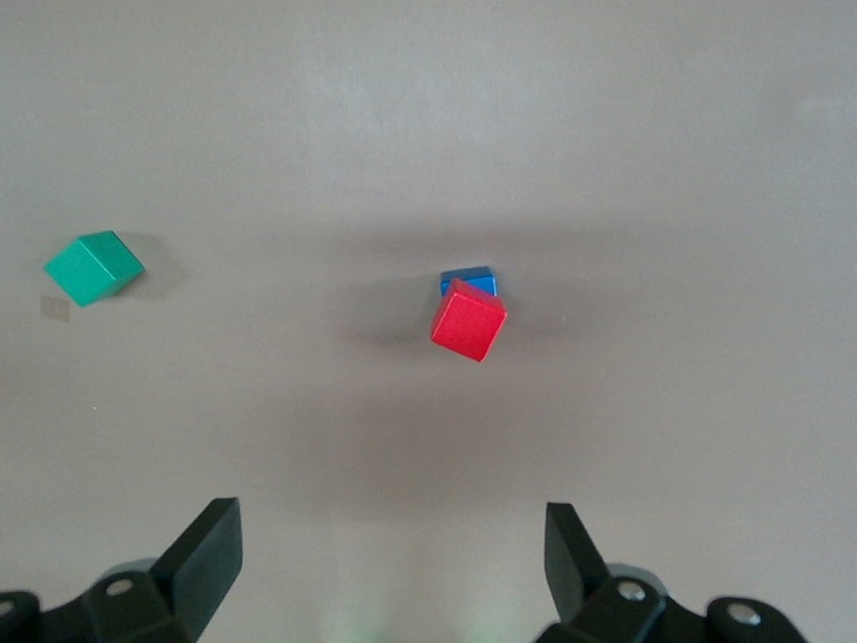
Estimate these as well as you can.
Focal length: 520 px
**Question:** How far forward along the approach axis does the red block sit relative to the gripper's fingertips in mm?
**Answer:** 268 millimetres

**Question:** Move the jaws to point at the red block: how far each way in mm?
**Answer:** Right: 46 millimetres / up: 36 millimetres

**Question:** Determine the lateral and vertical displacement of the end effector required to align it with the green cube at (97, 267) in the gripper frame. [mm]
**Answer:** Left: 294 millimetres / up: 75 millimetres

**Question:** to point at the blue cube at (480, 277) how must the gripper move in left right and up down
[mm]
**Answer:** Right: 58 millimetres / up: 65 millimetres

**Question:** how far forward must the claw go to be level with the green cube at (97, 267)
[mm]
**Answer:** 321 millimetres

